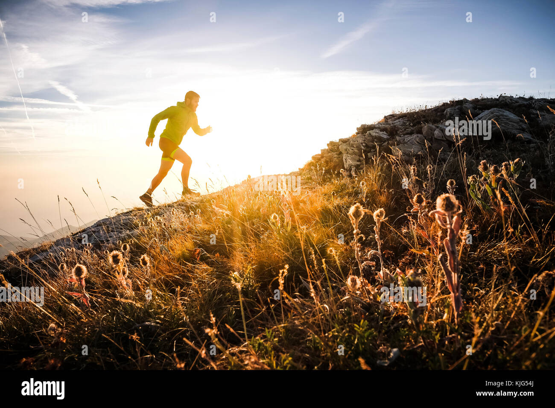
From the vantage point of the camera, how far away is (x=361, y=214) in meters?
1.82

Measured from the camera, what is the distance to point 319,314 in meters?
1.82

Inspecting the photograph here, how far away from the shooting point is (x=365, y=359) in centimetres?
147

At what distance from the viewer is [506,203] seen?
9.94ft

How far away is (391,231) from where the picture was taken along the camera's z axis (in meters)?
3.20

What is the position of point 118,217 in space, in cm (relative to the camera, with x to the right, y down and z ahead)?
(-407, 33, 670)

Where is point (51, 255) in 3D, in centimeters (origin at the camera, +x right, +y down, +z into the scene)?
(-385, 87, 447)

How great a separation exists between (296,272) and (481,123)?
7.64m

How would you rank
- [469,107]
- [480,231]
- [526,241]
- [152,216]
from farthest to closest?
[469,107], [152,216], [480,231], [526,241]

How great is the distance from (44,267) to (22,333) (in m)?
3.79

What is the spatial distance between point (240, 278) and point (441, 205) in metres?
1.79

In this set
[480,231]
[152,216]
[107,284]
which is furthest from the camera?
[152,216]

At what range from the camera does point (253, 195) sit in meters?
4.89

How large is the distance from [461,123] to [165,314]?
879cm

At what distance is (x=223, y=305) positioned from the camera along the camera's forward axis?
7.71ft

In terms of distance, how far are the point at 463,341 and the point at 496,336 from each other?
0.49ft

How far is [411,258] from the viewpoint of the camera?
2551 millimetres

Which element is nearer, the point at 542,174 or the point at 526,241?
the point at 526,241

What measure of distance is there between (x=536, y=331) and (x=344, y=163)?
22.5ft

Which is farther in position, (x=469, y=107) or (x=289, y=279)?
(x=469, y=107)

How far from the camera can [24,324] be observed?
101 inches

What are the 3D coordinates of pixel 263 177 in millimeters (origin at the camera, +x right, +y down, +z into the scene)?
(-318, -612, 6016)

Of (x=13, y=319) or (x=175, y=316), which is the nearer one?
(x=175, y=316)
